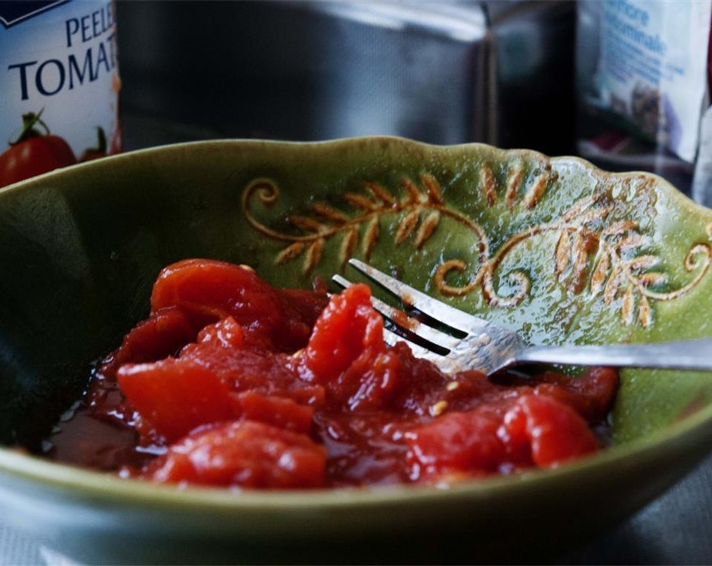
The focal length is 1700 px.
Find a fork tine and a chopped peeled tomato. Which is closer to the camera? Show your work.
Fork tine: at (423, 300), depth ≈ 50.2 cm
Chopped peeled tomato: at (243, 458), depth ≈ 38.1 cm
Compare the depths: 38.1 < 50.2
Answer: chopped peeled tomato
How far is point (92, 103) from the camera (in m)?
0.559
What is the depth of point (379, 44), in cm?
67.2
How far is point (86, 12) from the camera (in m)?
0.543
